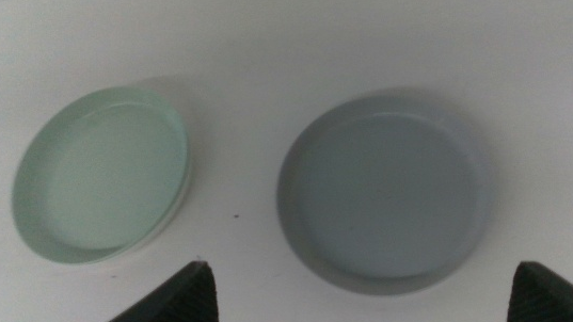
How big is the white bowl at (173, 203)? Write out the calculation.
Actual size: about 17.9 cm
Edges: (12, 210), (188, 140)
Size in pixels = sqrt((188 - 12)^2 + (210 - 140)^2) = 189 px
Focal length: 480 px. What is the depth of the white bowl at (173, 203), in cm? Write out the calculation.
Depth = focal length * actual size / size in pixels = 480 * 17.9 / 189 = 45.5 cm
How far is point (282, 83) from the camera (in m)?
0.510
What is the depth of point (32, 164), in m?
0.498
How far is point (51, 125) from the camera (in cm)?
51.2
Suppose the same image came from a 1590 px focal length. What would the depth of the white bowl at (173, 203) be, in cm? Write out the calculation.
Depth = focal length * actual size / size in pixels = 1590 * 17.9 / 189 = 150.6 cm
